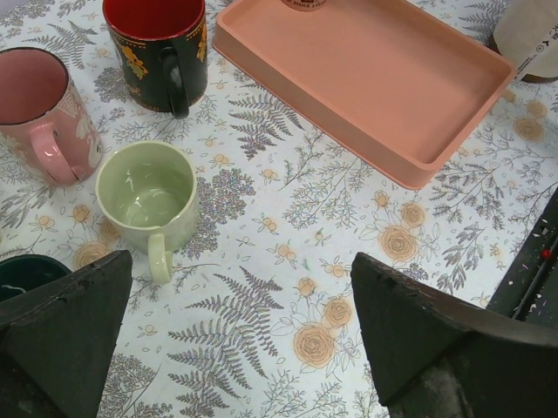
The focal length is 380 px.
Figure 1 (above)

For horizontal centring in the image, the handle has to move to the right.
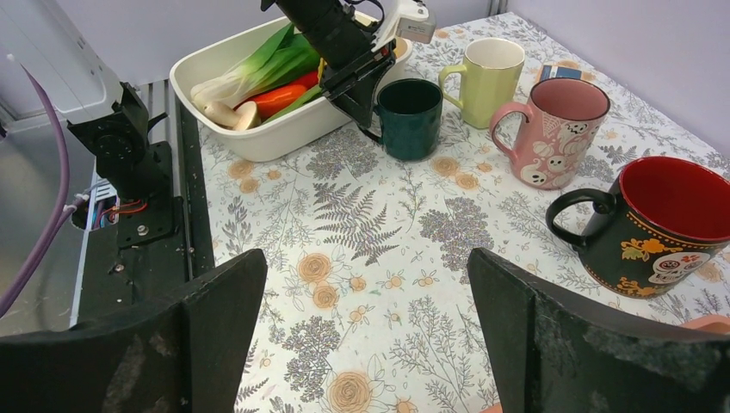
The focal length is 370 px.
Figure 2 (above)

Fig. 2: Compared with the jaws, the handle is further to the right in the image.
